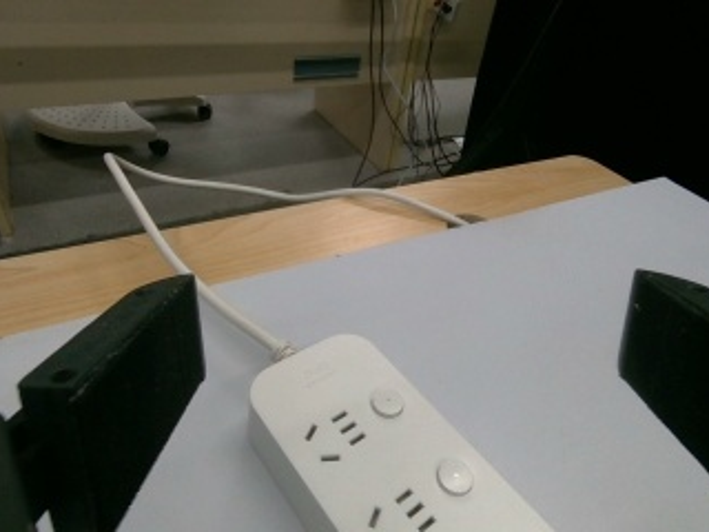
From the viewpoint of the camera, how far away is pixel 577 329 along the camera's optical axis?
31.1 cm

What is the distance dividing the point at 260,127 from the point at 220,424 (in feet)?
5.869

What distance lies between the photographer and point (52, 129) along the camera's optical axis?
1505mm

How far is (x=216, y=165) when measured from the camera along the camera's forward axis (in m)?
1.625

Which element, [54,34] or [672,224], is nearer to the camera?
[672,224]

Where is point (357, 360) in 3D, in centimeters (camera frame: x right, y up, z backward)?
(0.2, -4.5, -22.9)

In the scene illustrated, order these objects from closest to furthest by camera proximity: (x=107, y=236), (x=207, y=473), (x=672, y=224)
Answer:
(x=207, y=473) → (x=672, y=224) → (x=107, y=236)

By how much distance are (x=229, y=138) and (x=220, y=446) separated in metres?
1.698

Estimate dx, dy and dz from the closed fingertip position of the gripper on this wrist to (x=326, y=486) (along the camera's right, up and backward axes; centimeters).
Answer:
(-2.1, -7.6, -6.8)

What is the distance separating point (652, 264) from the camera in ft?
1.236

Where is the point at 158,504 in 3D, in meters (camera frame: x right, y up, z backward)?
(-0.081, -0.099, -0.200)

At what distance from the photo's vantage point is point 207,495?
20.5 centimetres

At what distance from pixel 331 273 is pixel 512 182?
26.5 cm

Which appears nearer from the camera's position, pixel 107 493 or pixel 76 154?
pixel 107 493

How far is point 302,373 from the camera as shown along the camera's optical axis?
0.219m

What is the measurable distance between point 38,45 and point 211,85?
383 millimetres

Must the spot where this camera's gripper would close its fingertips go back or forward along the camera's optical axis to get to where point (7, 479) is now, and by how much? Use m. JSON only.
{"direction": "back", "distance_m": 0.063}

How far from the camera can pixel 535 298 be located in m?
0.331

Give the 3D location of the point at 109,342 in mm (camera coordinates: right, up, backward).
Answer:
(-36, -11, -71)

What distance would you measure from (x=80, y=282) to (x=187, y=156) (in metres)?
1.438

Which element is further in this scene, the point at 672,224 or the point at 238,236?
the point at 672,224

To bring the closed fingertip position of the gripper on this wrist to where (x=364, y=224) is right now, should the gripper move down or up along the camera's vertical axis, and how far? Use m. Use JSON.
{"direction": "up", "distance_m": 0.042}

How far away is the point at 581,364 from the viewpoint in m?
0.288

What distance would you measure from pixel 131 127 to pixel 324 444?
5.225 ft

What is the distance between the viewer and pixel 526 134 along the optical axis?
1266 millimetres

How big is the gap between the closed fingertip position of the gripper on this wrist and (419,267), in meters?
0.230

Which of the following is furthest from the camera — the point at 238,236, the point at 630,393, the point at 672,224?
the point at 672,224
